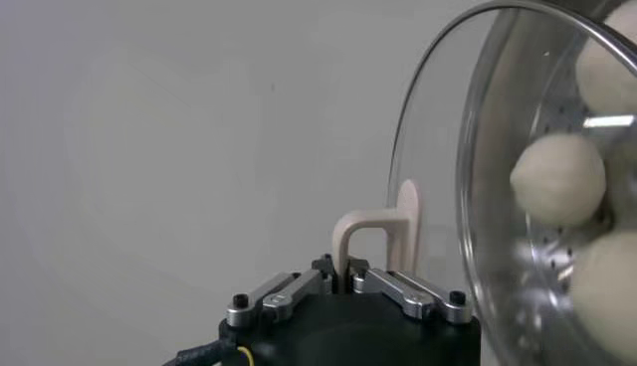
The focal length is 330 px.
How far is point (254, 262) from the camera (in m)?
0.548
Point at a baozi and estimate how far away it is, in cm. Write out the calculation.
Position in the image: (557, 178)
Opposite edges: (538, 222), (581, 136)
Size in pixels = √((581 − 538)² + (222 − 136)²) = 96 px
Actual size ≈ 7.8 cm
Distance from the camera = focal length × actual size ÷ size in pixels = 330 × 7.8 ÷ 96 = 26.8 cm
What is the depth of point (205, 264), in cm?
55.3
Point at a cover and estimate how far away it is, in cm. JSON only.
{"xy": [438, 159], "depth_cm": 51.4}
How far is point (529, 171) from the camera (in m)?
0.271
